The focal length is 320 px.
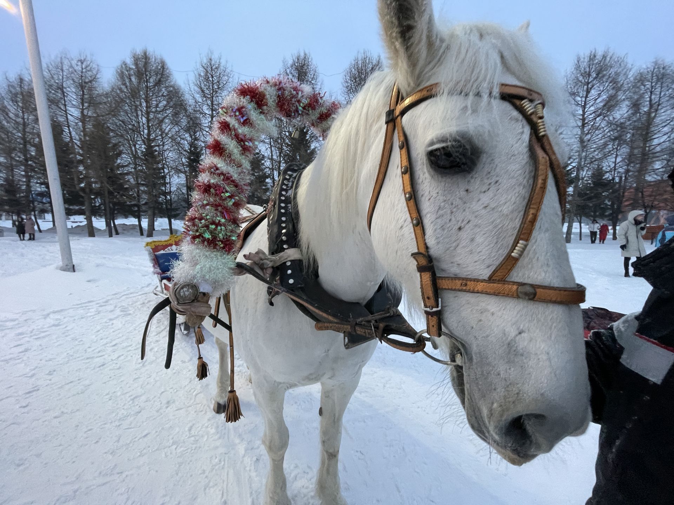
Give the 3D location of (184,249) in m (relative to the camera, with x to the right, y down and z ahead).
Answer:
(-0.86, -0.02, 1.78)

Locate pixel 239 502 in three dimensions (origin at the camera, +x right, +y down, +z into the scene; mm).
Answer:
(-688, 1763, 2230)

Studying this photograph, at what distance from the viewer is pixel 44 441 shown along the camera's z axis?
2.68 metres

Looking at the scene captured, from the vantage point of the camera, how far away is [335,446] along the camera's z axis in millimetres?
2260

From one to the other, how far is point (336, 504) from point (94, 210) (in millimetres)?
34319

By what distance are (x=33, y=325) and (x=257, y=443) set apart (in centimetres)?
474

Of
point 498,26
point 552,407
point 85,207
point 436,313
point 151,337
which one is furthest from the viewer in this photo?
point 85,207

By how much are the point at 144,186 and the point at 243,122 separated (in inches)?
844

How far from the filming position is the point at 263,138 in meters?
2.17

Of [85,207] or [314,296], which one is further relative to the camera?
[85,207]

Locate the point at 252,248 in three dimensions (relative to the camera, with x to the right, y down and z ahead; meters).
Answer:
(-0.54, -0.03, 2.02)

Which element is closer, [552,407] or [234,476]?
[552,407]

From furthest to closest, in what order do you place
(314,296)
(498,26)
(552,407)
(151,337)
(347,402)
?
(151,337)
(347,402)
(314,296)
(498,26)
(552,407)

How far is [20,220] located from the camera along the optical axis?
17859 millimetres

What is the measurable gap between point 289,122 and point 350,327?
5.07 ft

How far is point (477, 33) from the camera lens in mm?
1019

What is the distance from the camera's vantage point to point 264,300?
1.75m

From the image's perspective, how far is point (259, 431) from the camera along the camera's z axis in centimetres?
290

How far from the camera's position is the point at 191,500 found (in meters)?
2.23

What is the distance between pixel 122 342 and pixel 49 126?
6382 millimetres

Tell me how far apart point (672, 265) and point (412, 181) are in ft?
2.73

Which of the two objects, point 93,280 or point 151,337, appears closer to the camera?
point 151,337

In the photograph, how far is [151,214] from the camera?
19.5 metres
